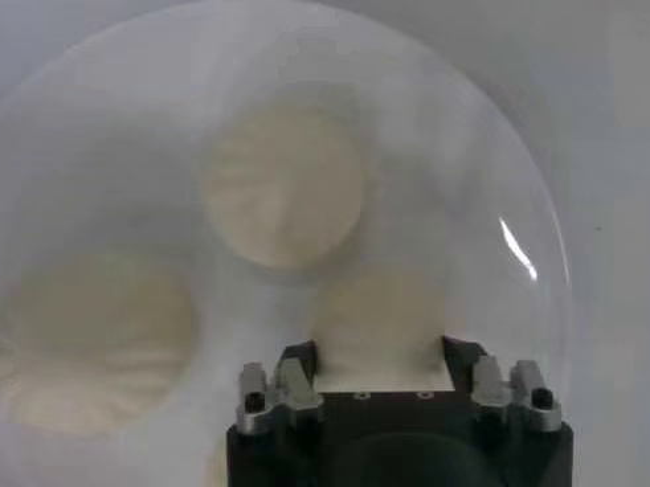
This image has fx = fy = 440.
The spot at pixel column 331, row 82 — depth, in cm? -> 22.0 cm
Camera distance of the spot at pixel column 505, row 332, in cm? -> 24.2 cm
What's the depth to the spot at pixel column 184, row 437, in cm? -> 22.3 cm
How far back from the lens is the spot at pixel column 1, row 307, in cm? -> 19.9 cm
